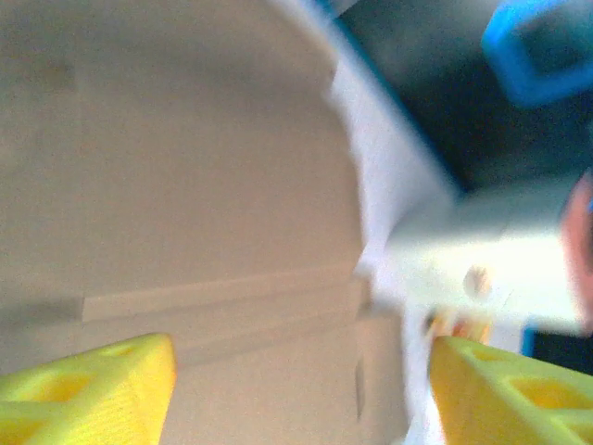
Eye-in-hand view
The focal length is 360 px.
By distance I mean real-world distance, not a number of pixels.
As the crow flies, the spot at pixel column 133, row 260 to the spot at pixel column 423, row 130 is 47 centimeters.
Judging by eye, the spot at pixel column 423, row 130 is 57 centimeters from the camera.
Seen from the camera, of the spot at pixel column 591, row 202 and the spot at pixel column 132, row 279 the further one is the spot at pixel column 591, row 202.
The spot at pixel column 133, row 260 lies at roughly 28 centimeters from the camera.
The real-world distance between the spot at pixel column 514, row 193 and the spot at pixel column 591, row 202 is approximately 8 centimeters.
